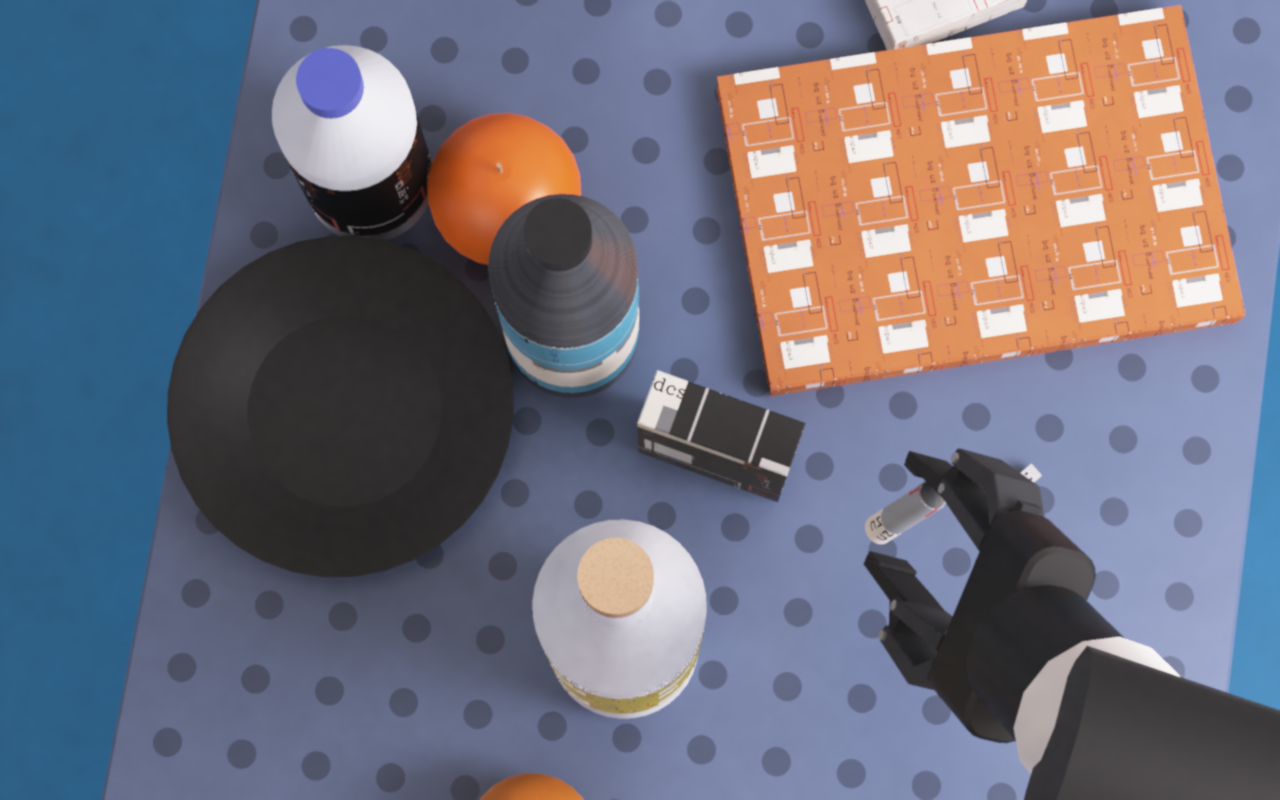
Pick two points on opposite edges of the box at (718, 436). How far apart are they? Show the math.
Physical size ≈ 7.6 cm
Endpoints: (642, 409), (791, 462)
Size in pixels = √((791 - 642)² + (462 - 409)²) = 158 px
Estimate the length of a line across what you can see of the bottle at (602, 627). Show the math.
Physical size ≈ 7.5 cm
Endpoints: (546, 655), (701, 578)
Size in pixels = √((701 - 546)² + (655 - 578)²) = 173 px
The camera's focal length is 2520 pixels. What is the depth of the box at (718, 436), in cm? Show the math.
Distance = focal length · physical size / size in pixels = 2520 · 7.6 / 158 = 121.2 cm
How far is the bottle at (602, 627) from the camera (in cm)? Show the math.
Distance = focal length · physical size / size in pixels = 2520 · 7.5 / 173 = 109.2 cm
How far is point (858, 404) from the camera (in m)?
1.302
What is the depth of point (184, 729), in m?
1.273
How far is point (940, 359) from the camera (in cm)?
128.8
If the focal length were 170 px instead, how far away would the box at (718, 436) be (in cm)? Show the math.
Distance = focal length · physical size / size in pixels = 170 · 7.6 / 158 = 8.2 cm
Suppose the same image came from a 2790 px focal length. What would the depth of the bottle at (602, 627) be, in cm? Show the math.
Distance = focal length · physical size / size in pixels = 2790 · 7.5 / 173 = 121.0 cm
